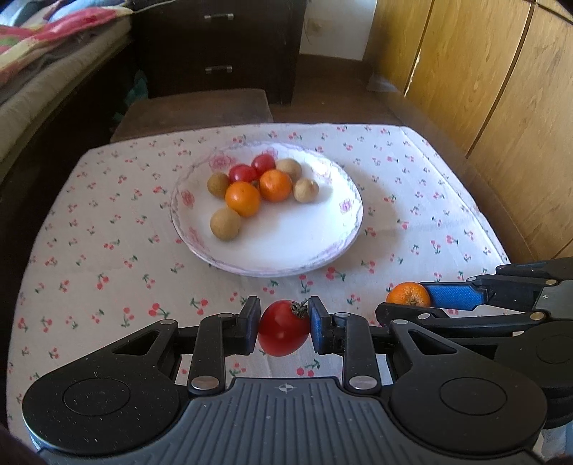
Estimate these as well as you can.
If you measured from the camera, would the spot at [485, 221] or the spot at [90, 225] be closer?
the spot at [90, 225]
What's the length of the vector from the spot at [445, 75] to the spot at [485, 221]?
28.0in
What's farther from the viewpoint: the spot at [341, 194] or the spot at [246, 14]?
the spot at [246, 14]
